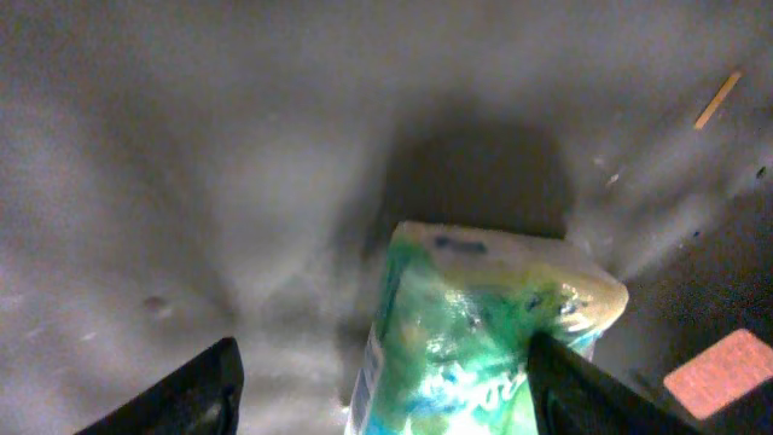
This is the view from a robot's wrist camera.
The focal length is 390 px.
tool tip to the green packet at x=481, y=285, distance please It measures 0.033 metres.
